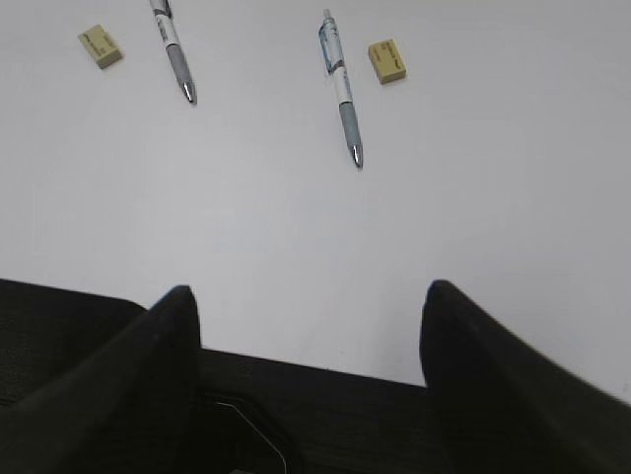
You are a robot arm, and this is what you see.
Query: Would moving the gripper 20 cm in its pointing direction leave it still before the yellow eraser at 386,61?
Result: yep
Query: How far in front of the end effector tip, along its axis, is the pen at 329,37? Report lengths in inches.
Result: roughly 13.0 in
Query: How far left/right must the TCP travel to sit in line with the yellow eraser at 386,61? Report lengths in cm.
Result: right: 6.6 cm
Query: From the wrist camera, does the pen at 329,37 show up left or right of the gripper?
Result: right
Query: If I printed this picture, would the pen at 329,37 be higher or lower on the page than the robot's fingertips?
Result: higher
